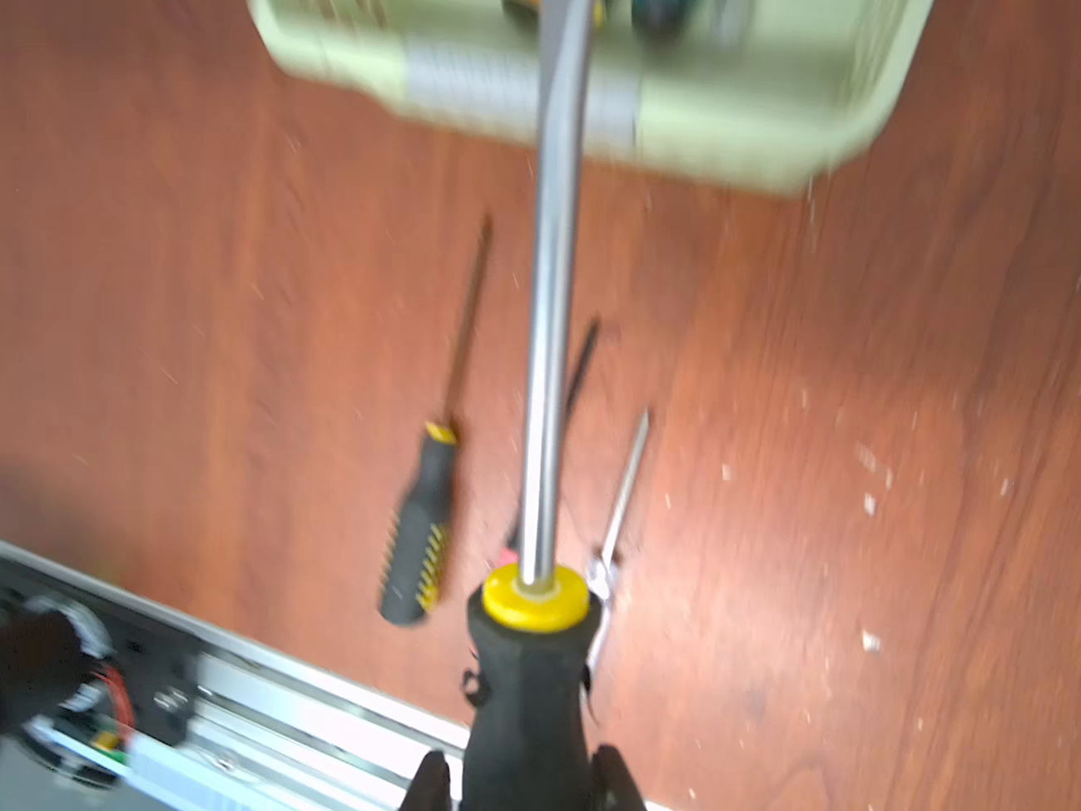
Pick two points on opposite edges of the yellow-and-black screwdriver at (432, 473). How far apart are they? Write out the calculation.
True span: about 18.8 cm
Opposite edges: (402, 624), (483, 220)
Apparent span = sqrt((483 - 402)^2 + (624 - 220)^2) = 412 px
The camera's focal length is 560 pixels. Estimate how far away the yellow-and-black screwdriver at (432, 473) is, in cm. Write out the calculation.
Depth = focal length * true span / apparent span = 560 * 18.8 / 412 = 25.6 cm
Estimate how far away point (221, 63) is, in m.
0.296
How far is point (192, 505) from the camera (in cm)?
33.8
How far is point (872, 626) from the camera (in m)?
0.239
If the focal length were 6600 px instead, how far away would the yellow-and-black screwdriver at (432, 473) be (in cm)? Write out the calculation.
Depth = focal length * true span / apparent span = 6600 * 18.8 / 412 = 301.2 cm
